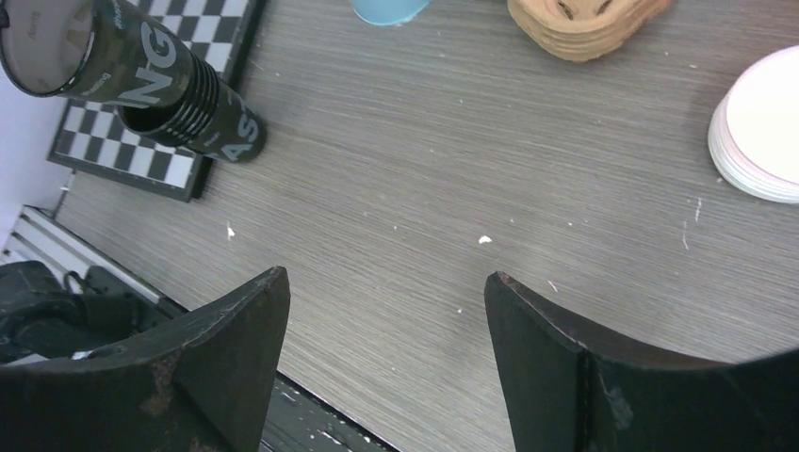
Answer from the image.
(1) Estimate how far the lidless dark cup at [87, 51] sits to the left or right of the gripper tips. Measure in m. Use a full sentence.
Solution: Lining my fingers up with the lidless dark cup at [87, 51] takes a sideways move of 0.196 m to the left.
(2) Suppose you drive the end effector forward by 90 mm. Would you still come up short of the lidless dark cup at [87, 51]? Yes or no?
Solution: Yes
